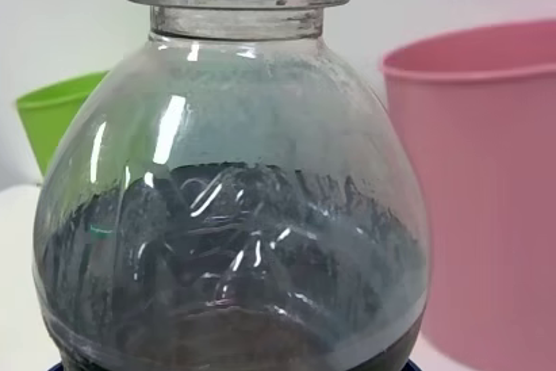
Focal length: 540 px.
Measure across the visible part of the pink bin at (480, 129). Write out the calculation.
Real size: about 26.1 cm
Edges: (469, 30), (469, 364)
Size in pixels = 364 - 30 = 334 px
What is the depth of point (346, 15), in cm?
51.2
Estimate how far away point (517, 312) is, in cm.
35.2
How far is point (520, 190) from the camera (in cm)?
31.8
